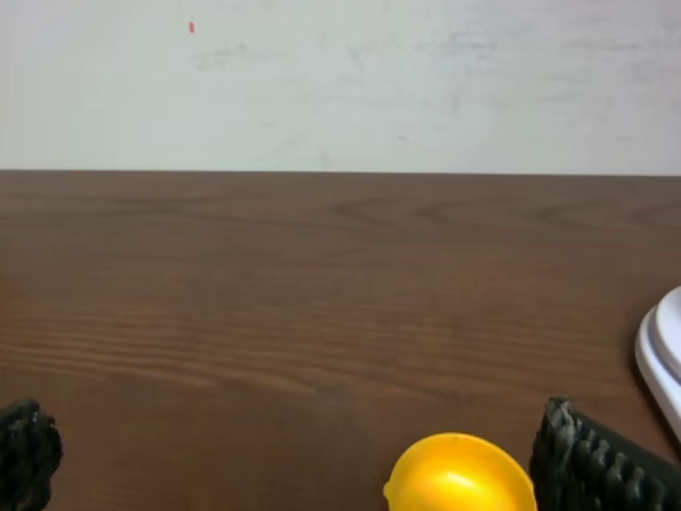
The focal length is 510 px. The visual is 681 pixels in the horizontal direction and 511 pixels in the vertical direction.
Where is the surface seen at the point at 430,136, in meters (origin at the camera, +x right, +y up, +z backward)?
(0.100, 0.135, -0.587)

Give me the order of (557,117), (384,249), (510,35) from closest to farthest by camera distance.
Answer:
(384,249)
(510,35)
(557,117)

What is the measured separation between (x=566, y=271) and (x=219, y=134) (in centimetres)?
39.7

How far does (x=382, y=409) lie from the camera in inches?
12.04

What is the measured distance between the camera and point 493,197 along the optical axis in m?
0.55

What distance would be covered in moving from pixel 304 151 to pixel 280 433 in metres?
0.39

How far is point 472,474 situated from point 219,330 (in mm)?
198

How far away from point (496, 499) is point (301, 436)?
0.349ft

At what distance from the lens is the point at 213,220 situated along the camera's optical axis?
506mm

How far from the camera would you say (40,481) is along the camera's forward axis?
0.297ft

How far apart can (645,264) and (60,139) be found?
0.64 m

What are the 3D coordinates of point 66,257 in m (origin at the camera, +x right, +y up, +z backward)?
(-0.251, -0.001, -0.449)

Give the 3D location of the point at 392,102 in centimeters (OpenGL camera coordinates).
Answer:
(5.6, 16.9, -57.0)

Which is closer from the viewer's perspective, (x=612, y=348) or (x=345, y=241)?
(x=612, y=348)

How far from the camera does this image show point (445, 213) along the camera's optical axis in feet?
1.71

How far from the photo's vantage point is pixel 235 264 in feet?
1.44

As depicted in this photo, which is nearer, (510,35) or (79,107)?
(510,35)

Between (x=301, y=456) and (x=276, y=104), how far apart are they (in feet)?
1.35

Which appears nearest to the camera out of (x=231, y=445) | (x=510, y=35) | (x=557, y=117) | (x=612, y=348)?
(x=231, y=445)

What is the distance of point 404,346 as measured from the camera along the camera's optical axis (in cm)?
35.2

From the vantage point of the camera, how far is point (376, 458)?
0.909 feet

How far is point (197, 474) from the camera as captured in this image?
0.27 metres

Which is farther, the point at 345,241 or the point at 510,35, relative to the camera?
the point at 510,35
